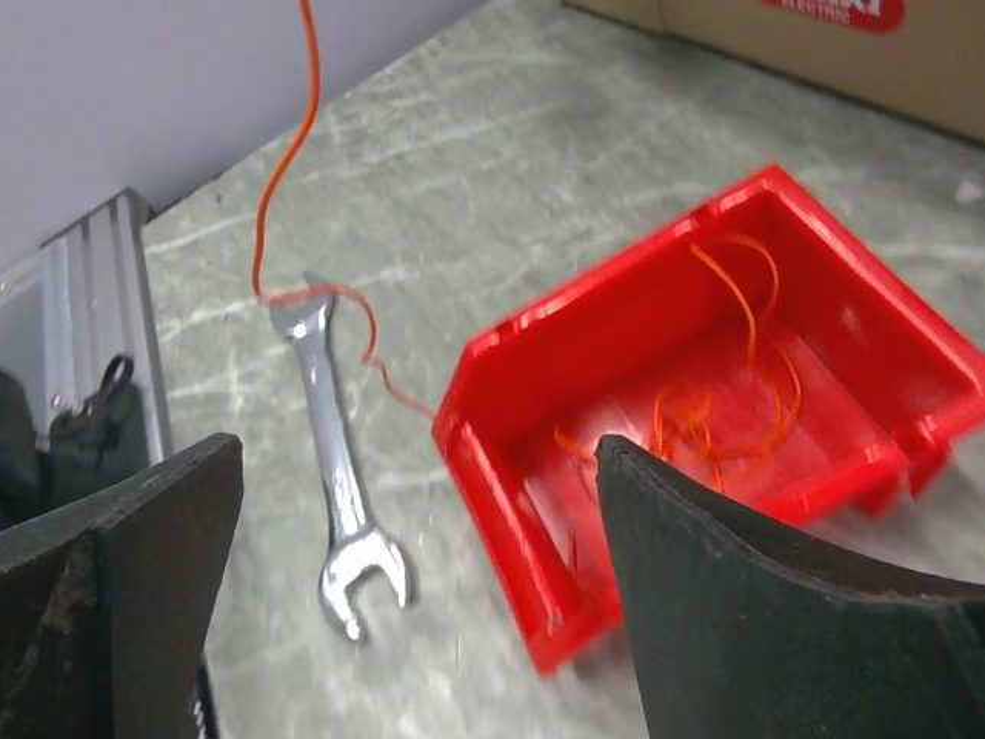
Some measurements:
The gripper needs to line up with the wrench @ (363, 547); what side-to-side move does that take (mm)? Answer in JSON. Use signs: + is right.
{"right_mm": -33}

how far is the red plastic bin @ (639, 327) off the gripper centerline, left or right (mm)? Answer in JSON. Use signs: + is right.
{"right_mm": 92}

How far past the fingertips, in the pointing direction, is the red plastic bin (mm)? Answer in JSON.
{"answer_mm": 120}

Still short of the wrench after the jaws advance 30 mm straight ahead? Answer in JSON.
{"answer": true}

